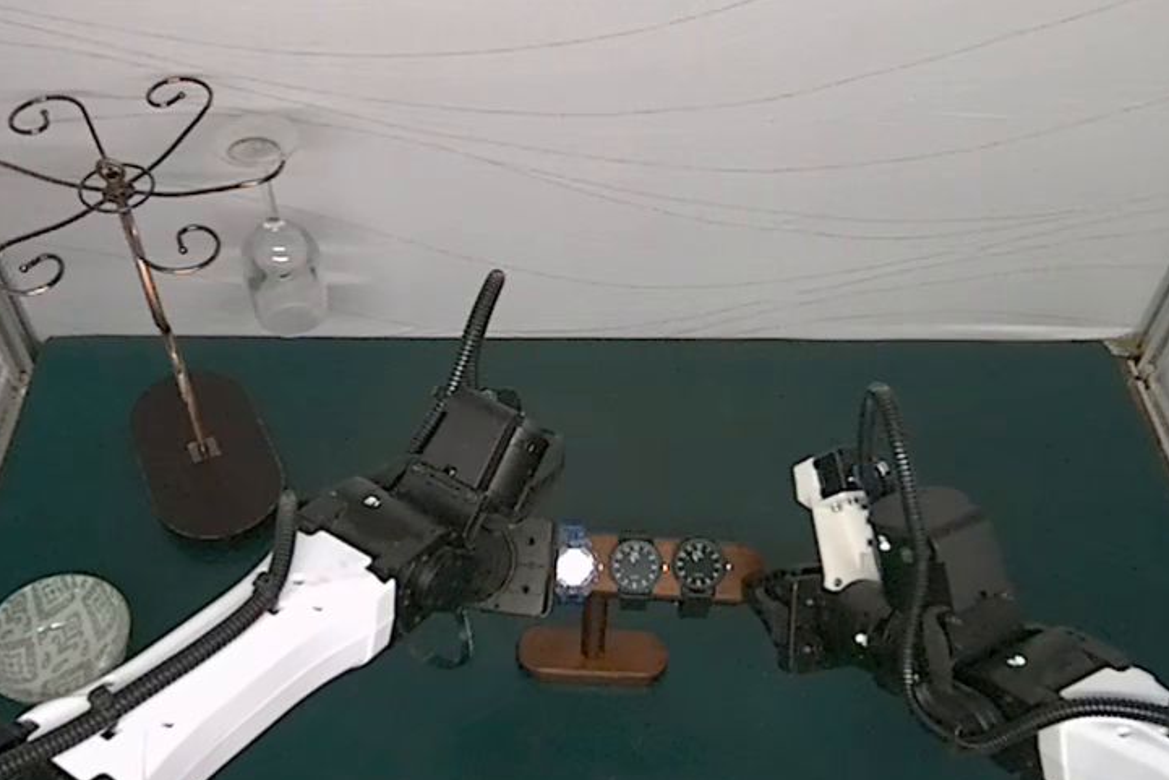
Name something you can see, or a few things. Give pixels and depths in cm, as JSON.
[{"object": "black wire glass holder stand", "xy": [196, 432], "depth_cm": 111.3}, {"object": "hanging clear wine glass", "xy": [282, 260], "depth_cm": 99.2}]
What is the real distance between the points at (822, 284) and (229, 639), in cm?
84.3
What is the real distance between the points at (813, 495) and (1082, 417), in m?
0.529
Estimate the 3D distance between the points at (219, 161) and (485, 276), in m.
0.329
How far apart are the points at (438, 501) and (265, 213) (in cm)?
40.5
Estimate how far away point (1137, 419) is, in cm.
119.8
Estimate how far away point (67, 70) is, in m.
1.019
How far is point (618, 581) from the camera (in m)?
0.879
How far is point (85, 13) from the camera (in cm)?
99.4
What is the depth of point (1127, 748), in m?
0.570
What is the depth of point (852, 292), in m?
1.206
